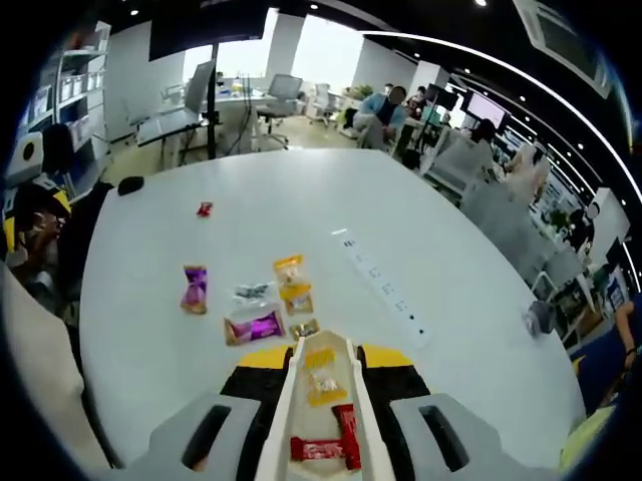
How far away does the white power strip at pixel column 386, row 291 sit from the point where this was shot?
38.4 centimetres

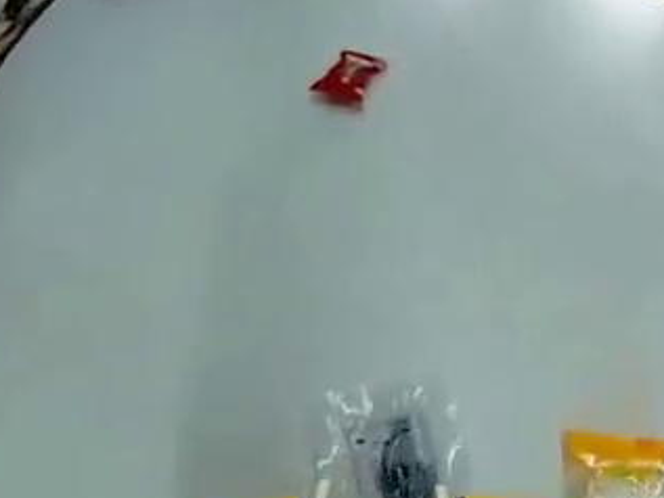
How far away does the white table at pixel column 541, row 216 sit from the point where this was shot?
20.5 centimetres

